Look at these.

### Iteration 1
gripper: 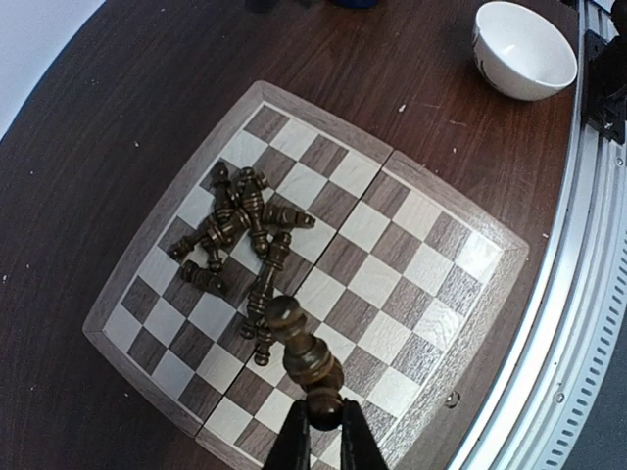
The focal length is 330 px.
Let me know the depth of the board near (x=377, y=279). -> 24.0 cm.
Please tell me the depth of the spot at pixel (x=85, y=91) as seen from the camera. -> 32.1 cm.
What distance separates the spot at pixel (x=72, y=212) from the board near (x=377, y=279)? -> 32.2 cm.

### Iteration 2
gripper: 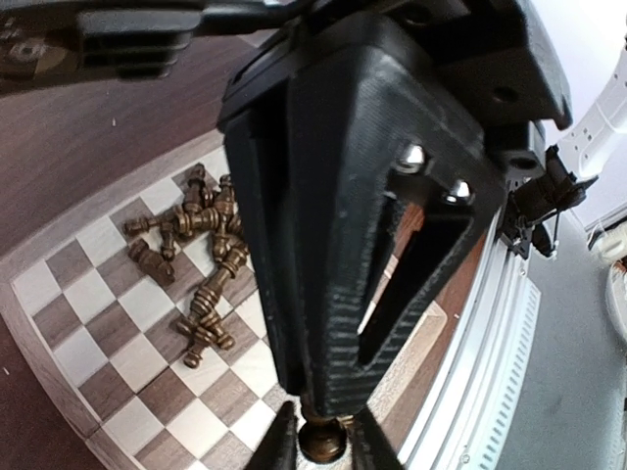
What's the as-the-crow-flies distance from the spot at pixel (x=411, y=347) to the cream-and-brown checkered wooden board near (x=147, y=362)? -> 21.0 cm.
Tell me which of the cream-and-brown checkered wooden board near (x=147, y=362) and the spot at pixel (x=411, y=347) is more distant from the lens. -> The spot at pixel (x=411, y=347).

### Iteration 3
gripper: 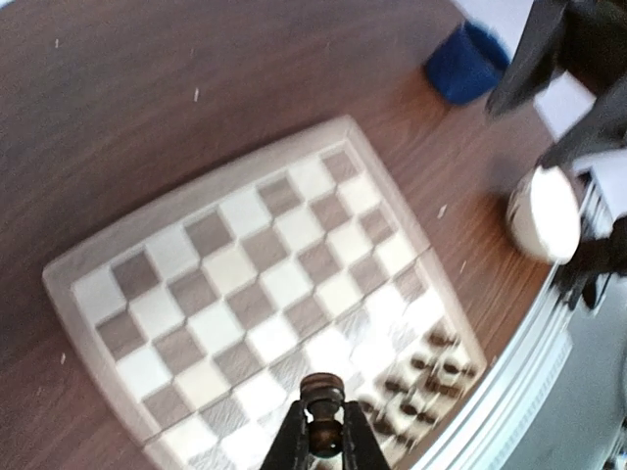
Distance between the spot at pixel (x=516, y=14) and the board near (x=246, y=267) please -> 62.1 cm.
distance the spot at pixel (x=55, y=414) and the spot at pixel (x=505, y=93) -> 37.7 cm.
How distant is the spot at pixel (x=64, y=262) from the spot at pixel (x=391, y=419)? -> 28.3 cm.
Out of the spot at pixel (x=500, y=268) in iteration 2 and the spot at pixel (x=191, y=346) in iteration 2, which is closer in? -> The spot at pixel (x=191, y=346) in iteration 2.
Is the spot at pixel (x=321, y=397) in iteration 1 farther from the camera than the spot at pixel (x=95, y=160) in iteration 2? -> Nope.
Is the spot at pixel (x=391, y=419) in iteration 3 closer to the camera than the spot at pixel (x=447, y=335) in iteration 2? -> Yep.
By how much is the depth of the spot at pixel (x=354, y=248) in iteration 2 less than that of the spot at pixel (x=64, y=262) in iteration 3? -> 12.2 cm.
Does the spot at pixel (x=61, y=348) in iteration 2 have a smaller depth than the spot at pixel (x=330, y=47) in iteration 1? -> Yep.
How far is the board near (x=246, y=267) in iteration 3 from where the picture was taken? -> 23.0 cm.
